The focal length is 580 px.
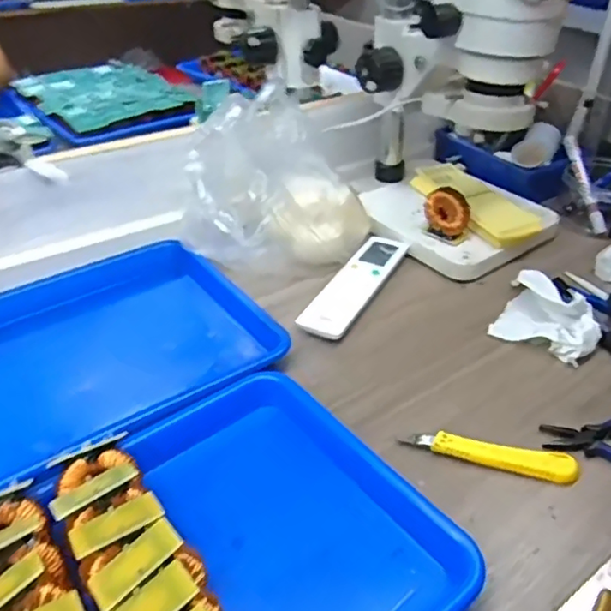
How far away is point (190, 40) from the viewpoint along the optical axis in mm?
2185

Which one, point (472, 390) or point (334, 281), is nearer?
point (472, 390)

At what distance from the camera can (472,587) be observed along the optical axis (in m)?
0.36

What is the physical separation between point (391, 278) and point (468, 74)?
238 millimetres

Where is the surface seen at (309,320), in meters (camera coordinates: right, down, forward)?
(0.006, 0.015, 0.579)

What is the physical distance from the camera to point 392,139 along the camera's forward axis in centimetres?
79.0

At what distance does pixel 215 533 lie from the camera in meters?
0.46

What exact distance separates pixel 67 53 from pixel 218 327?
206.1cm

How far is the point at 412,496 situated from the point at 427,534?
0.03 m

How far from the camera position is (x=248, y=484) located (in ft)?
1.57

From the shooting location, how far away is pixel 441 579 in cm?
37.0

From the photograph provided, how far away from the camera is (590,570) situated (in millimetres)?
383

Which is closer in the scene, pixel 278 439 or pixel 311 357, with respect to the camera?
pixel 278 439

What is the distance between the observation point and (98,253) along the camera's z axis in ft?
2.19

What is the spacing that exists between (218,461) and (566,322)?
0.36m

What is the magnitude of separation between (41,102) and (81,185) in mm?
494

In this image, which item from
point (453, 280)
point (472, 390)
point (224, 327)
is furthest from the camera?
point (453, 280)

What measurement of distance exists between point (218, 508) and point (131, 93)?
0.83 metres

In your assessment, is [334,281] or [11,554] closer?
[11,554]

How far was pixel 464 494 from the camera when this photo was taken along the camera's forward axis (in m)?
0.43

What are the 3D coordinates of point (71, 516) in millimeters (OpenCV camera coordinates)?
(-141, 129, 373)

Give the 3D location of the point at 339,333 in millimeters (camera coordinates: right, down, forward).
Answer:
(35, 28, 569)

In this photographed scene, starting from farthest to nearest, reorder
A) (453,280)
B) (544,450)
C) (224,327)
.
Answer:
(453,280) > (224,327) > (544,450)
